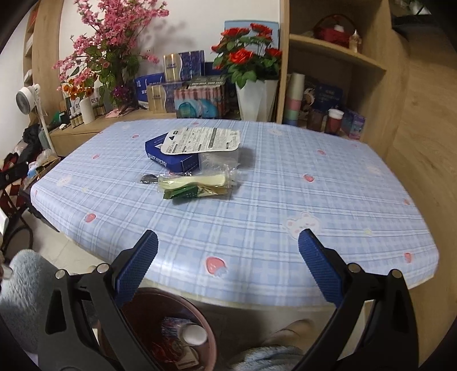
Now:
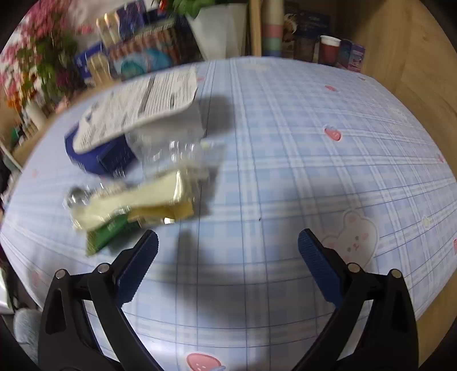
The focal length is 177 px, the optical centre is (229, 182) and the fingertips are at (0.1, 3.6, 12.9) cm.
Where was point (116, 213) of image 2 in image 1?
[191, 183]
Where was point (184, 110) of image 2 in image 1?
[231, 151]
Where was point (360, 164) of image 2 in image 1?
[320, 194]
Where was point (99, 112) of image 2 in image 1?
[179, 137]
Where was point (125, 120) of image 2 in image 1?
[200, 148]
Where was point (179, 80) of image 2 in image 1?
[231, 135]
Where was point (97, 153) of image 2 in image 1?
[180, 158]
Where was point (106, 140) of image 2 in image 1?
[186, 154]
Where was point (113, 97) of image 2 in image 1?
[188, 131]
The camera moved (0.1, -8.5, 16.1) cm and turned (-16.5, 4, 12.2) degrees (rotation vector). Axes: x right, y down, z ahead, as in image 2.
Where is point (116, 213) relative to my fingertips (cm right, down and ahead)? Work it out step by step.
Match in image 1: (191, 183)
Lens distortion: significant, but it mostly cancels in the depth
With the camera's turn undone = (191, 183) rotated by (16.5, -4, -12.2) degrees = (172, 141)
Disparity in y = 141 − 213 = -72 px
Pixels from centre = 141 − 182 = -41 px
Depth = (focal length × move down − pixels from centre × move ahead) ÷ disparity = (177 × (-8.5) − (-41) × 16.1) ÷ (-72) = (-1504.5 − (-660.1)) ÷ (-72) = -844.4 ÷ (-72) = 11.7 cm
Right of the camera ≈ -8.9 cm
Down from the camera ≈ 2.4 cm
Offset = (right, down, depth) − fingertips = (-8.9, 2.4, 11.7) − (0.1, 3.6, 12.9) = (-9.0, -1.2, -1.2) cm
Is that point where the fingertips would close? no
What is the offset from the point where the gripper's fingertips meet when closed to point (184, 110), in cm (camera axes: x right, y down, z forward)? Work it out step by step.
Match in image 1: (231, 151)
Lens distortion: too large to triangulate
Estimated depth ≈ 15.1 cm
Right of the camera ≈ -4.2 cm
Down from the camera ≈ -6.7 cm
Offset = (right, down, depth) − fingertips = (-4.2, -6.7, 15.1) − (0.1, 3.6, 12.9) = (-4.3, -10.3, 2.2) cm
Is that point where the fingertips would close? no
